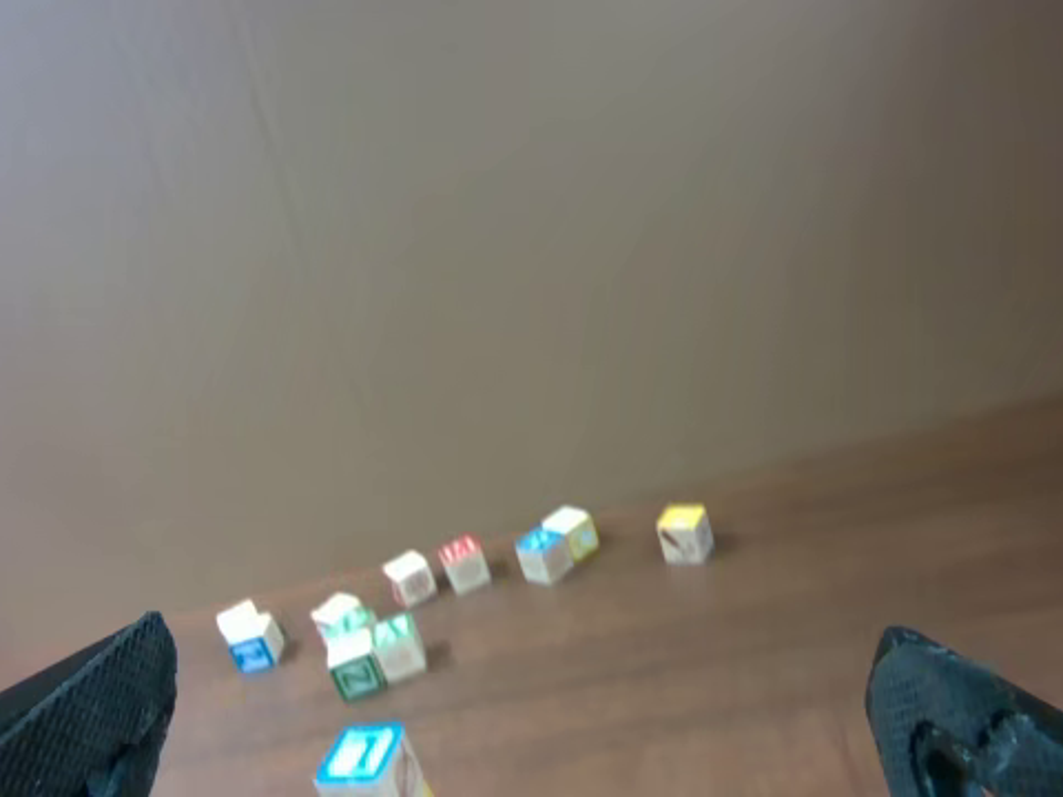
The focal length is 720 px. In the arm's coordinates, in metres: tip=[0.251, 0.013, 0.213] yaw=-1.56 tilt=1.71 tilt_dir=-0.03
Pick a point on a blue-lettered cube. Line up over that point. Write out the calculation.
Blue-lettered cube: pixel (368, 767)
Spot straight below the gripper: below the image
Gap right in the image ≈ -0.106 m
Gap up in the image ≈ 0.152 m
Image right, in the arm's axes = (cos(yaw), sin(yaw)) = (cos(-1.56), sin(-1.56)) = (0.011, -1.000)
Image up, in the arm's axes = (-sin(yaw), cos(yaw)) = (1.000, 0.011)
Move = gap right × image right + gap up × image up = -0.106 × (0.011, -1.000) + 0.152 × (1.000, 0.011) = (0.151, 0.108) m
Target = tip + move = (0.251, 0.013) + (0.151, 0.108) = (0.402, 0.121) m
Distance to move = √(0.151² + 0.108²) = 0.186 m
Lined up before moving (within 0.02 m)? 0.186 ≥ 0.02, so no
